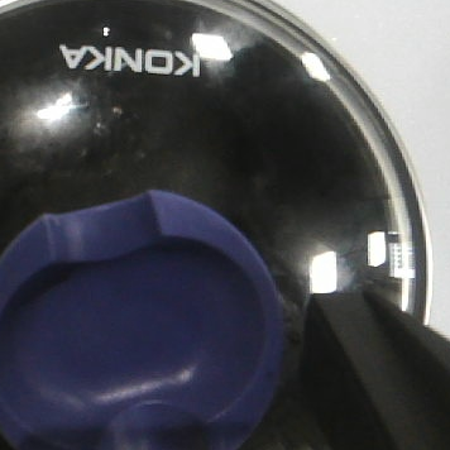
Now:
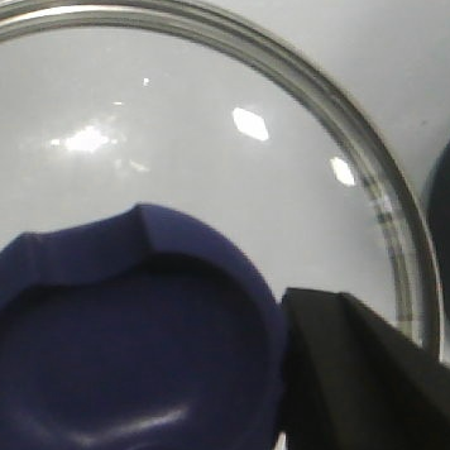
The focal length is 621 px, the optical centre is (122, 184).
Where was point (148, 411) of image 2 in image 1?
moved
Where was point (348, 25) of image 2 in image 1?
out of view
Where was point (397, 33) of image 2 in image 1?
out of view
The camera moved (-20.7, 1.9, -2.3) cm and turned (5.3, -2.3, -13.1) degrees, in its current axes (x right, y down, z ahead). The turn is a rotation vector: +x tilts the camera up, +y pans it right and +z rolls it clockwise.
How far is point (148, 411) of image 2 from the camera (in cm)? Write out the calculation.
In image 1: it moved, so can't triangulate
Depth by eye ≈ 10.0 cm
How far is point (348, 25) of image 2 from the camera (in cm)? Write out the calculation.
In image 1: out of view, so can't triangulate
Depth by eye ≈ 27.3 cm
